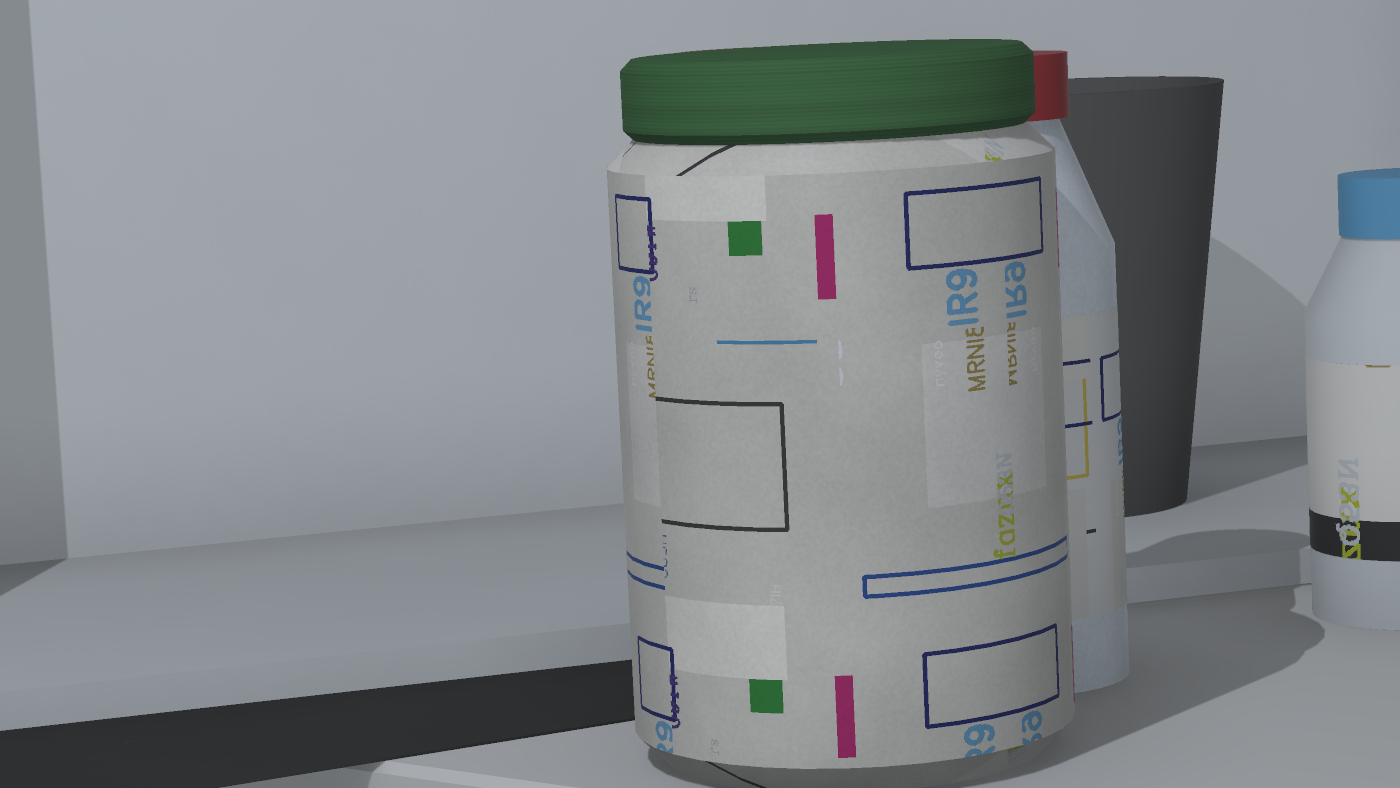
What depth does the camera see the jar at column 842, row 413 at? Give it in mm.

Relative to the camera, the jar at column 842, row 413 sits at a depth of 656 mm.

Give me the range from the camera to the spot at column 789, row 591. Give it in mm.

From where the picture was taken, the spot at column 789, row 591 is about 662 mm away.

What's the z-distance of the spot at column 952, row 455 from the camera? Give it in mm.

Along the camera's viewing axis, the spot at column 952, row 455 is 661 mm out.

the depth at the spot at column 1297, row 332? Give it in mm.

From the lens, the spot at column 1297, row 332 is about 1020 mm away.

What's the z-distance of the spot at column 581, row 441 from the camera? Give it in mm.

Looking through the camera, the spot at column 581, row 441 is about 958 mm away.

Is the spot at column 1178, row 351 out past 500 mm from the camera? True or false?

True.

